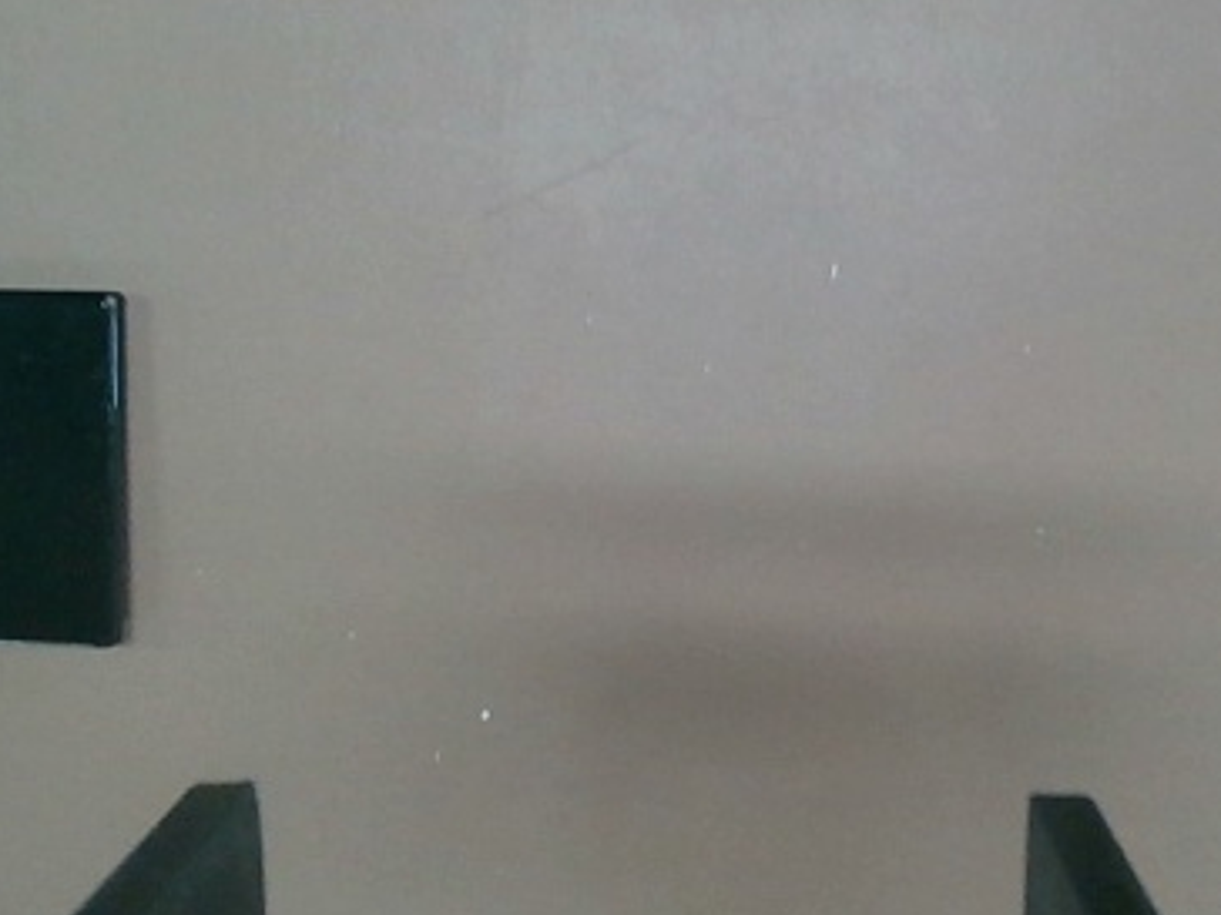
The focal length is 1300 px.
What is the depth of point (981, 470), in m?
0.567
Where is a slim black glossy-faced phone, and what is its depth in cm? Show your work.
Location: (45, 494)
Endpoints: (39, 292), (43, 640)
Size in pixels = sqrt((43 - 39)^2 + (640 - 292)^2) = 348 px
Actual size: about 15.5 cm
Depth = focal length * actual size / size in pixels = 1300 * 15.5 / 348 = 57.9 cm
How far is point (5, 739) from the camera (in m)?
0.585
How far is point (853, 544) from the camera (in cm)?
57.0
